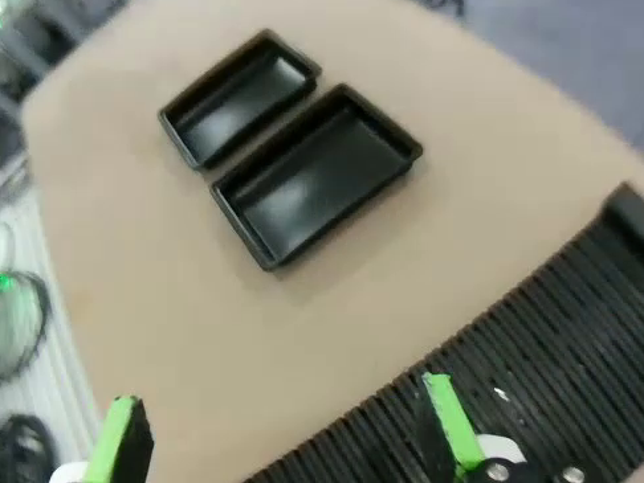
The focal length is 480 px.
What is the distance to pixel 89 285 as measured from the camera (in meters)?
0.543

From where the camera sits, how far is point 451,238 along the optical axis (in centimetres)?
42.2

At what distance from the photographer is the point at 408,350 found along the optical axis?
39.0 cm

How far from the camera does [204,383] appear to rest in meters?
0.435

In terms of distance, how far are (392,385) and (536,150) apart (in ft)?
0.866

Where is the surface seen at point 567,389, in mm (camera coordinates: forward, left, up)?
(315, -185, -108)

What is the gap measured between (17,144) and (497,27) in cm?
269.2

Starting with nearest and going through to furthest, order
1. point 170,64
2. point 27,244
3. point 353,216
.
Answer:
point 353,216
point 170,64
point 27,244

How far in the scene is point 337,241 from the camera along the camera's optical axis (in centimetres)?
45.8

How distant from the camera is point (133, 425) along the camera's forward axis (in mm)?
117

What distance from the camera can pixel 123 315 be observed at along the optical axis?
1.654ft

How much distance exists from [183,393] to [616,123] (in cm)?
152.6

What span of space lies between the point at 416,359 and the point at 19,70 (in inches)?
104.65

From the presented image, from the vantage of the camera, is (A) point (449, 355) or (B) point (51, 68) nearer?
(A) point (449, 355)

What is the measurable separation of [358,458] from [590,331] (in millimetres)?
206

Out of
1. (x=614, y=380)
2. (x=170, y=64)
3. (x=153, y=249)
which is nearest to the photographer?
(x=614, y=380)

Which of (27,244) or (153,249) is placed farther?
(27,244)

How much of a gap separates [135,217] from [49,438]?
41.2 centimetres

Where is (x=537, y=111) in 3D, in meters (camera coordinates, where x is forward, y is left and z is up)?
(0.450, -0.222, 0.136)

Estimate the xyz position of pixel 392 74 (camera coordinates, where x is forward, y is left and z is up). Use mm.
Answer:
(532, -83, 195)

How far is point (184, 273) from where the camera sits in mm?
502

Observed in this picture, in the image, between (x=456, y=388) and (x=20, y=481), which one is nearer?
(x=456, y=388)

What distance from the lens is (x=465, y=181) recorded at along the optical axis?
0.442 m
